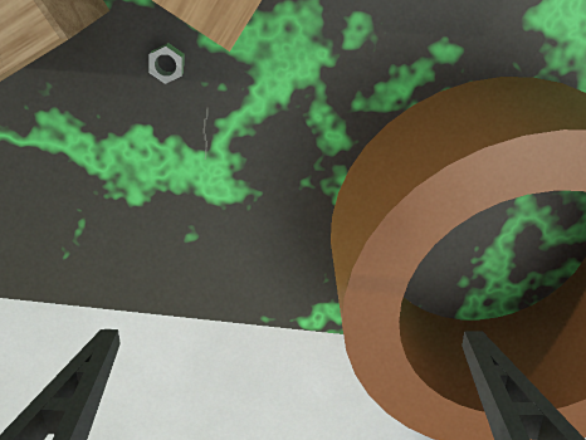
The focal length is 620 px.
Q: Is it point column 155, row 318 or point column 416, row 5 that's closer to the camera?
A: point column 416, row 5
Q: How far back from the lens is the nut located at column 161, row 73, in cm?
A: about 18.6 cm
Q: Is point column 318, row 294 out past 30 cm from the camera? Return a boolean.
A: false
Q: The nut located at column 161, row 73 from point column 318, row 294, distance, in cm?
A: about 9.7 cm
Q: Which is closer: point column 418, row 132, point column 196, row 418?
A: point column 418, row 132
